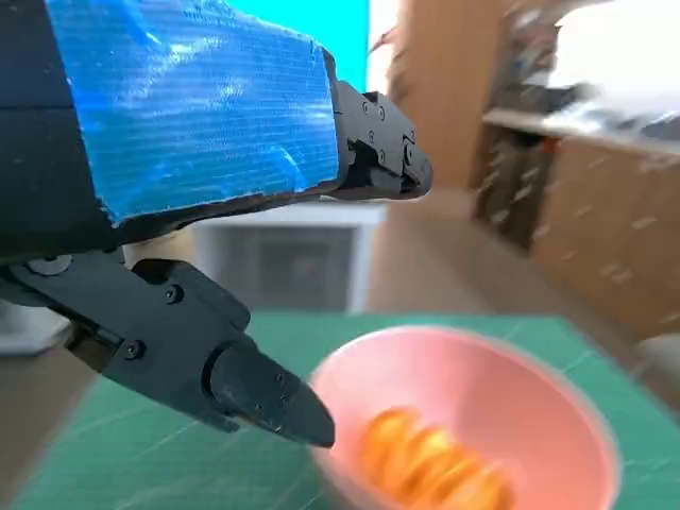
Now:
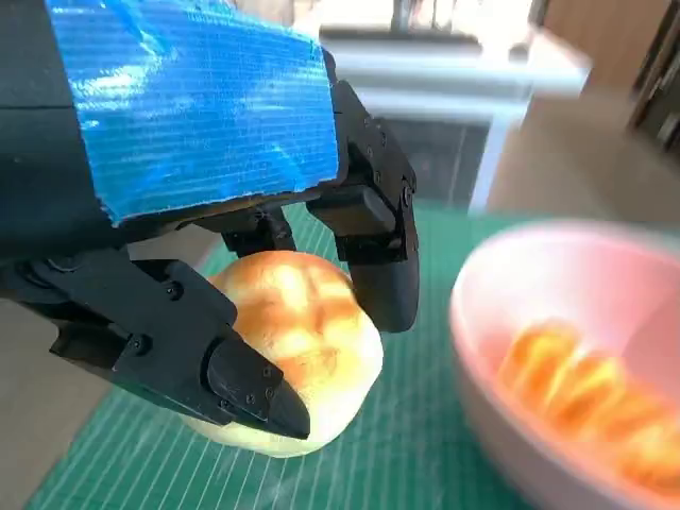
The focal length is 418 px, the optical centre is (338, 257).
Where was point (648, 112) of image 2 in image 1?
[486, 203]
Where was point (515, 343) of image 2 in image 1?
[365, 430]
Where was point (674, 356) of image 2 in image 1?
[484, 417]
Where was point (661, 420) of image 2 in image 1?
[469, 470]
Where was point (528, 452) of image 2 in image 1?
out of view
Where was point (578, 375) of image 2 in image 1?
[412, 447]
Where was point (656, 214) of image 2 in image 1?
[503, 287]
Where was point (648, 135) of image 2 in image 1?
[487, 221]
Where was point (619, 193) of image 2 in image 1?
[473, 273]
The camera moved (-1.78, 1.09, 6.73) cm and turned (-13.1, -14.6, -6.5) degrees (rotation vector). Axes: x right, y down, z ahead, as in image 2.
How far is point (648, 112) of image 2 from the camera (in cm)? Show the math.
Match in image 1: (486, 203)
Lens distortion: small
Without the rotation = (486, 203) rotated by (13.1, 14.6, 6.5) degrees = (648, 113)
Disparity in y = 113 − 112 = 1 px, too small to triangulate
Depth ≈ 258.0 cm
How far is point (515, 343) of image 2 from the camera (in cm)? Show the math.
Match in image 1: (365, 430)
Lens distortion: small
Without the rotation = (365, 430) rotated by (13.1, 14.6, 6.5) degrees = (456, 339)
Disparity in x = 456 − 515 = -59 px
Pixels from centre = 456 − 338 = 118 px
Depth = (focal length × move right − pixels from centre × move ahead) / disparity = (418 × (-1.78) − 118 × 6.73) / (-59) = (-744.04 − 794.14) / (-59) = -1538.18 / (-59) = 26.1 cm
